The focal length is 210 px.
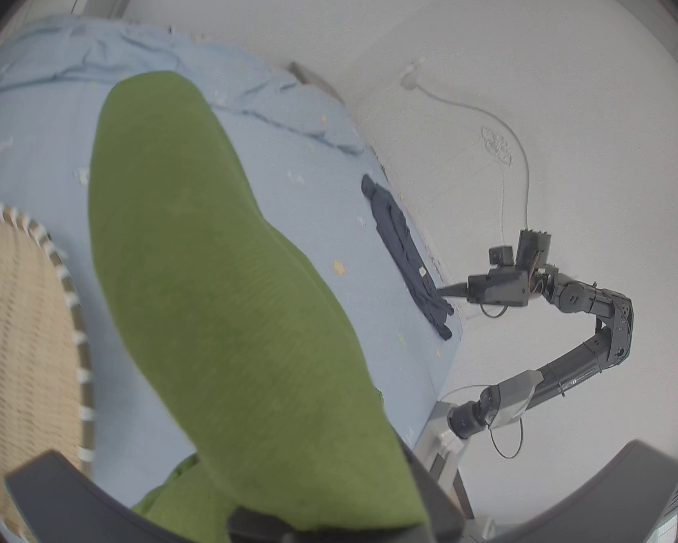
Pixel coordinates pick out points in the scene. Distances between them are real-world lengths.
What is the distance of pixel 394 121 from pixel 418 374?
1.263 meters

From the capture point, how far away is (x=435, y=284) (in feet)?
2.842

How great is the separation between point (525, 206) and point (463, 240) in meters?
0.328

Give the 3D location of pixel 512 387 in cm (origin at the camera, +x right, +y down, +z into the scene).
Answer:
(37.8, 24.7, 33.6)

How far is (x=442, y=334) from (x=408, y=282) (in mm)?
231

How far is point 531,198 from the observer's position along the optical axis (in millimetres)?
696

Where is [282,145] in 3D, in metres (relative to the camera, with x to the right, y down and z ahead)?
(-0.150, -0.335, 0.507)

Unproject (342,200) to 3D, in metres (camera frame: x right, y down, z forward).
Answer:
(0.009, -0.204, 0.595)

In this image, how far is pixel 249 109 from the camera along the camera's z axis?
1.470 feet

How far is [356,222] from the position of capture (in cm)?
59.7

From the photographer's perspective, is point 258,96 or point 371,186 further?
point 371,186

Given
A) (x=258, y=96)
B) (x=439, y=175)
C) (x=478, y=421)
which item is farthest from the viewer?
(x=439, y=175)

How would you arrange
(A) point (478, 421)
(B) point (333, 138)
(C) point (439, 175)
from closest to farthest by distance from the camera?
1. (A) point (478, 421)
2. (B) point (333, 138)
3. (C) point (439, 175)

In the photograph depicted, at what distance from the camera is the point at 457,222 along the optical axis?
927mm

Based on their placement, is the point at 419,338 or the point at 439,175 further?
the point at 439,175

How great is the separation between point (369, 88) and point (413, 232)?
1.050 meters

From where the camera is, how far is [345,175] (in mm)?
695

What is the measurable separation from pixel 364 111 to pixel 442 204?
788 mm

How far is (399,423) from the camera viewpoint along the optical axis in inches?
14.26

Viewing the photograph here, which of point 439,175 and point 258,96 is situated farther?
point 439,175

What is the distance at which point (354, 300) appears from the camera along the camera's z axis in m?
0.440

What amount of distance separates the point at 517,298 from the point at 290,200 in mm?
436

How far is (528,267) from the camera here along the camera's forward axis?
27.5cm
